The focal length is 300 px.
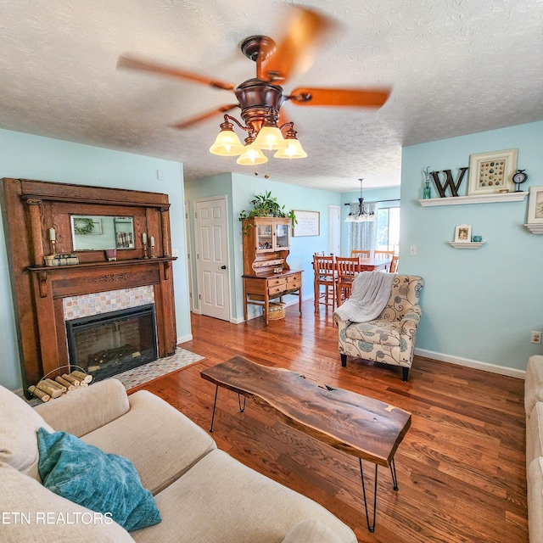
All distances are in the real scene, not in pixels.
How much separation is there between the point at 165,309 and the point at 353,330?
2.17 m

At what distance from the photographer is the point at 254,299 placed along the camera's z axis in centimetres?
494

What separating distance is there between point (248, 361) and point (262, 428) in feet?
1.61

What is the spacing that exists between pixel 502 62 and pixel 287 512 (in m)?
2.44

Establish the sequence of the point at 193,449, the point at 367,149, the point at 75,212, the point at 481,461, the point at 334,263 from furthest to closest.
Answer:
the point at 334,263, the point at 367,149, the point at 75,212, the point at 481,461, the point at 193,449

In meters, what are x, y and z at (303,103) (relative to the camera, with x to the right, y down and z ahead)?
(0.20, -1.07, 1.89)

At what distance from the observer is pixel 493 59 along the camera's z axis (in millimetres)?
1617

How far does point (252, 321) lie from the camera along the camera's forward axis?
5.00m

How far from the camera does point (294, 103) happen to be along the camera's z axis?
1.97 m

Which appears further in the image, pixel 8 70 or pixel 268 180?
pixel 268 180

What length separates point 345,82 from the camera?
1.83 meters

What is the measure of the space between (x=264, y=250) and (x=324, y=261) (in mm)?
1268

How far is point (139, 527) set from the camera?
1.03 metres

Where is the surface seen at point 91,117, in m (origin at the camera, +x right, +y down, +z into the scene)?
(-1.39, -1.19, 2.29)

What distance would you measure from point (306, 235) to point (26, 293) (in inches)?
192

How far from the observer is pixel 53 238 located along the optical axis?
267 cm

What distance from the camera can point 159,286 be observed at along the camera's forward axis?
3.49 m

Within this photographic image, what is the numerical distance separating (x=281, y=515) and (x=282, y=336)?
315cm

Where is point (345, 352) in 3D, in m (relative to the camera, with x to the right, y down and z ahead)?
(0.80, 0.87, 3.18)

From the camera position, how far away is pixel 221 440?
2094 mm

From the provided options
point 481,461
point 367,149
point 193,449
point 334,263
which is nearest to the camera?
point 193,449

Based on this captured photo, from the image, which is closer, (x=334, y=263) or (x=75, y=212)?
(x=75, y=212)

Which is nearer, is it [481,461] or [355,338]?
[481,461]
